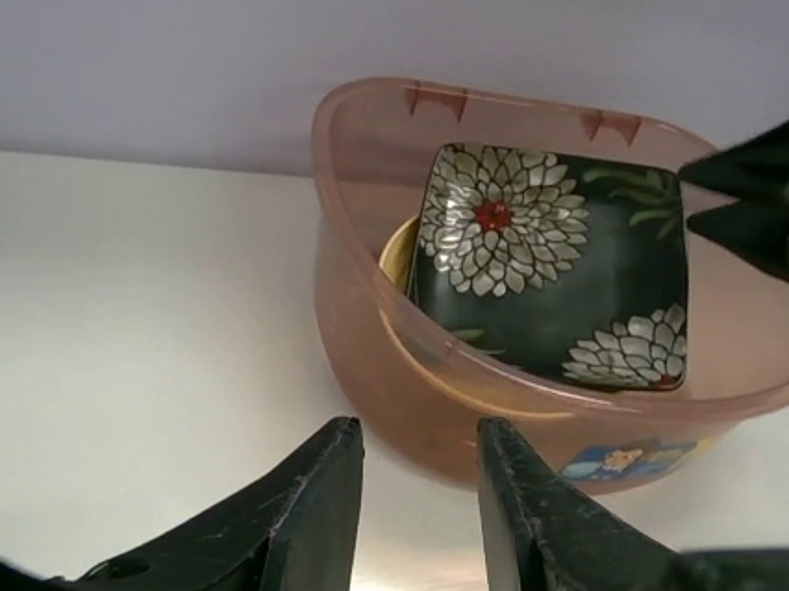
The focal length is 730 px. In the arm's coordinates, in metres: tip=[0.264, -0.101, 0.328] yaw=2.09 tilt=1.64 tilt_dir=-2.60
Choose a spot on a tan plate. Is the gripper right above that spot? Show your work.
Tan plate: pixel (399, 247)
Going straight down, the gripper lands: below the image
Offset right in the image ≈ 0.035 m
Offset up in the image ≈ 0.320 m
Image right, in the arm's axes = (cos(yaw), sin(yaw)) = (cos(2.09), sin(2.09)) = (-0.496, 0.868)
Image up, in the arm's axes = (-sin(yaw), cos(yaw)) = (-0.868, -0.496)
Move = offset right · image right + offset up · image up = 0.035 · (-0.496, 0.868) + 0.320 · (-0.868, -0.496) = (-0.295, -0.128) m
New position = tip + move = (0.264, -0.101) + (-0.295, -0.128) = (-0.031, -0.229) m
Distance to move = √((-0.295)² + (-0.128)²) = 0.322 m
Lined up (within 0.02 m)? 0.322 ≥ 0.02, so no
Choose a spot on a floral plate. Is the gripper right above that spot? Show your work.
Floral plate: pixel (547, 254)
Going straight down, the gripper lands: below the image
Offset right in the image ≈ 0.142 m
Offset up in the image ≈ 0.324 m
Image right, in the arm's axes = (cos(yaw), sin(yaw)) = (cos(2.09), sin(2.09)) = (-0.496, 0.868)
Image up, in the arm's axes = (-sin(yaw), cos(yaw)) = (-0.868, -0.496)
Move = offset right · image right + offset up · image up = 0.142 · (-0.496, 0.868) + 0.324 · (-0.868, -0.496) = (-0.352, -0.037) m
New position = tip + move = (0.264, -0.101) + (-0.352, -0.037) = (-0.088, -0.138) m
Distance to move = √((-0.352)² + (-0.037)²) = 0.354 m
Lined up (within 0.02 m)? 0.354 ≥ 0.02, so no
